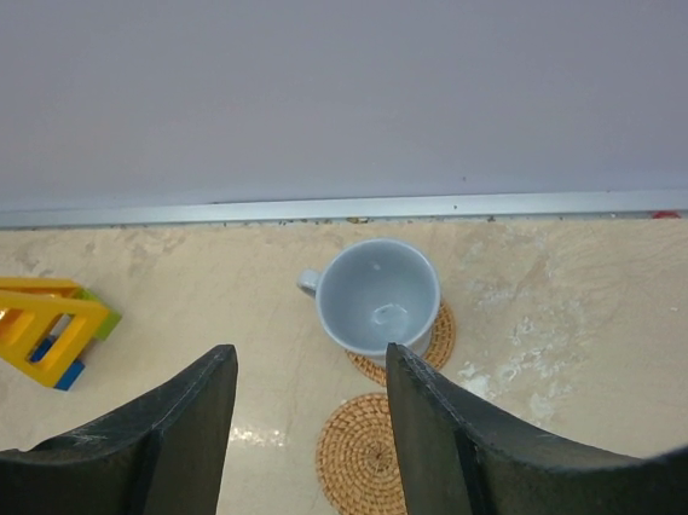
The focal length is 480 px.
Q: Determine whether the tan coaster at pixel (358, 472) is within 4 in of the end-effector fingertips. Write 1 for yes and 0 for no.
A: 0
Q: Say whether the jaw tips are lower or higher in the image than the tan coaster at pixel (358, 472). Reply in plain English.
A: In the image, the jaw tips appear higher than the tan coaster at pixel (358, 472).
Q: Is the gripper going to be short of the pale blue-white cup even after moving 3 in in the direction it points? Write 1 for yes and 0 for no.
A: 1
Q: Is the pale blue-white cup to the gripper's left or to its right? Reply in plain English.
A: Aligning the TCP with the pale blue-white cup requires a shift to the right.
